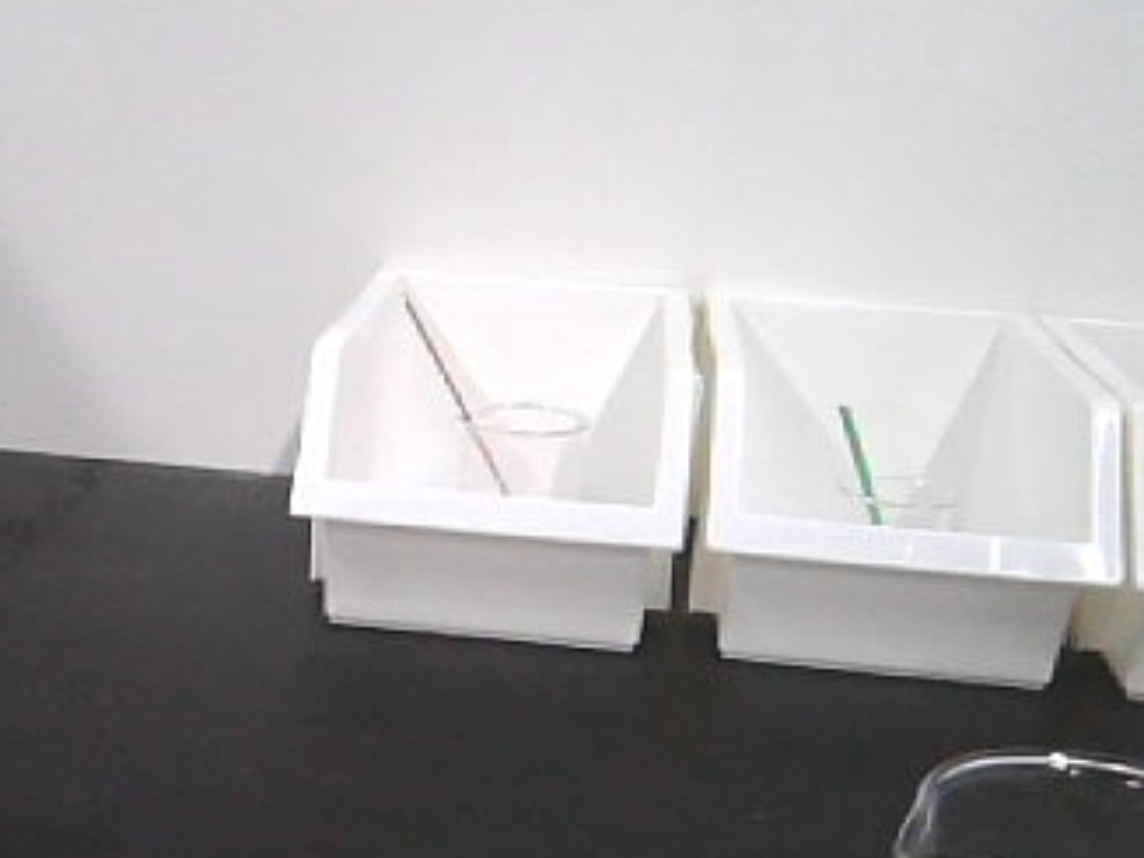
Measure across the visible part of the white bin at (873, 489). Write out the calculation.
Real span ≈ 15.1 cm
Edges: (713, 478), (1117, 507)
Span in the image = √((1117 − 713)² + (507 − 478)²) = 405 px
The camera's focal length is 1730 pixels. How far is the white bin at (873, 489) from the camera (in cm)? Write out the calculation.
Depth = focal length × real span ÷ span in the image = 1730 × 15.1 ÷ 405 = 64.5 cm
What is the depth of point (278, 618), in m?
0.718
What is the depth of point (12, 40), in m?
0.845
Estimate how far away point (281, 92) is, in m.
0.841
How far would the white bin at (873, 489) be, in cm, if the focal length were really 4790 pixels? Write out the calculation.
Depth = focal length × real span ÷ span in the image = 4790 × 15.1 ÷ 405 = 178.6 cm
